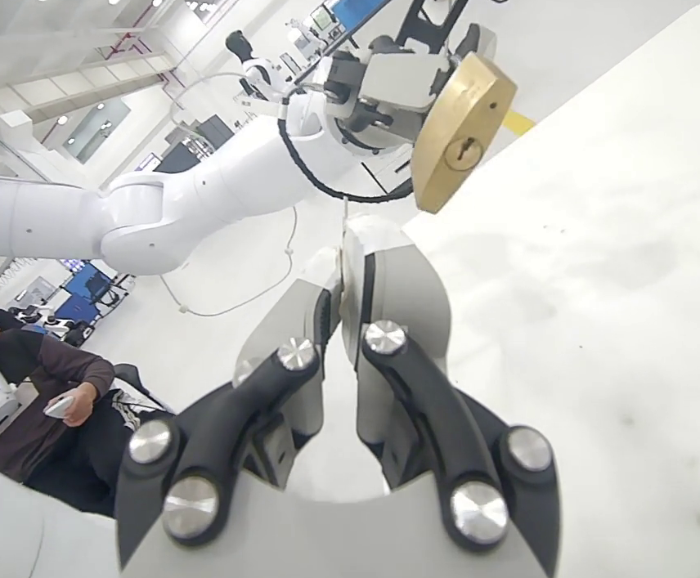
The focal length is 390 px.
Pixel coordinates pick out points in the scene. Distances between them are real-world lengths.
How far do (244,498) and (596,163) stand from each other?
48.8cm

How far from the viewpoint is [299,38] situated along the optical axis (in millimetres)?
5362

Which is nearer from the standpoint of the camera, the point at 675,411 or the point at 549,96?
the point at 675,411

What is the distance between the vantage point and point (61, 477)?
1.13 meters

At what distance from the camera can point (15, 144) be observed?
13.732 ft

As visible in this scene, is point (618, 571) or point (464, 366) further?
point (464, 366)

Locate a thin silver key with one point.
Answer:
(347, 213)

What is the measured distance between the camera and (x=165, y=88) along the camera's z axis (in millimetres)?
5579

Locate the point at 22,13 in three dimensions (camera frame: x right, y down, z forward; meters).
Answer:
(-3.704, -3.093, 3.656)

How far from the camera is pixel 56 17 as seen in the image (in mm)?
4131

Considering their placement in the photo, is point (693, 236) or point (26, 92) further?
point (26, 92)

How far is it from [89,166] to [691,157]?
6.75 metres

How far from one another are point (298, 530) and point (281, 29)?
6.78 metres

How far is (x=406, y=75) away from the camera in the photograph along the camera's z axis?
0.16 m

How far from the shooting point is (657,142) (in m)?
0.38

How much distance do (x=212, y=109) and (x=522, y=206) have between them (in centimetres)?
637.0

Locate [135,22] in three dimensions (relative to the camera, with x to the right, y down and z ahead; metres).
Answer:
(-3.237, -4.052, 5.220)

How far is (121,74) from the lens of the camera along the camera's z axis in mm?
5282
